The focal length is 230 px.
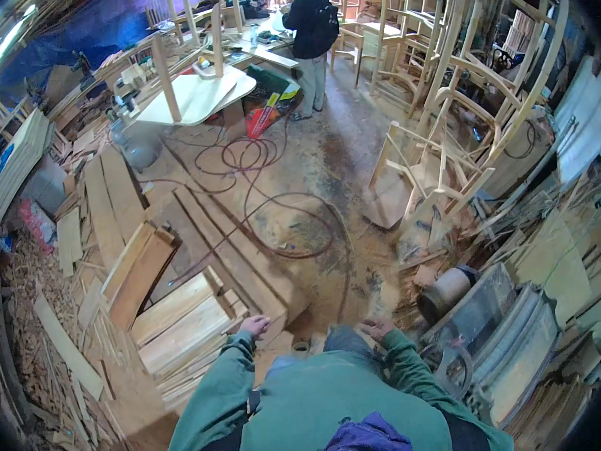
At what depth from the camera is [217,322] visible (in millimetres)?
964

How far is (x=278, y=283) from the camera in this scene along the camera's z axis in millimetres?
1280

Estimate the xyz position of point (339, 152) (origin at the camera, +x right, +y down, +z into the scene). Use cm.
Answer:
(32.4, -59.8, 182.5)

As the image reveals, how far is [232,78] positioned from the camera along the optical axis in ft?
3.632

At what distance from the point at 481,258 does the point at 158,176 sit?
251.1 centimetres

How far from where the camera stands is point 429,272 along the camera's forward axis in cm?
125.8

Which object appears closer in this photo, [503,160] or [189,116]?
[189,116]

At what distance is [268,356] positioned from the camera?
1.185 m

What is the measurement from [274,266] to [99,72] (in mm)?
3449

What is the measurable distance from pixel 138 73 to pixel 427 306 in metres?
2.604

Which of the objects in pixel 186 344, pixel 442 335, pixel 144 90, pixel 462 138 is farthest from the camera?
pixel 462 138

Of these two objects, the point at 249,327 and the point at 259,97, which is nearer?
the point at 249,327

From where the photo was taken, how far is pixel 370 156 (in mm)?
1762

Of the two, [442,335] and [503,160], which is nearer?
[442,335]

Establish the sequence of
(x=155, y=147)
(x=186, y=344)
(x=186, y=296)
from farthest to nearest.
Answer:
(x=155, y=147)
(x=186, y=296)
(x=186, y=344)

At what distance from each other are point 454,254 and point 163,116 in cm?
206.1

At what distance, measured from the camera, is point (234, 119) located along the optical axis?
1.681 meters

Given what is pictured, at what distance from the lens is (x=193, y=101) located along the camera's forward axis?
1.039 metres

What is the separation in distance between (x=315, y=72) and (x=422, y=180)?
1226 mm

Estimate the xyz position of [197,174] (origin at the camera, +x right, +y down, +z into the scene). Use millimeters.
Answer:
(-798, -393, 1645)

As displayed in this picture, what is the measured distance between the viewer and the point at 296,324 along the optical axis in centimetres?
127.5

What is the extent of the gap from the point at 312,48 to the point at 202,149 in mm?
1282

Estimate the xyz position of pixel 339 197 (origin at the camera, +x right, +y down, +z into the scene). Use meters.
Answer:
(0.283, -0.201, 1.644)
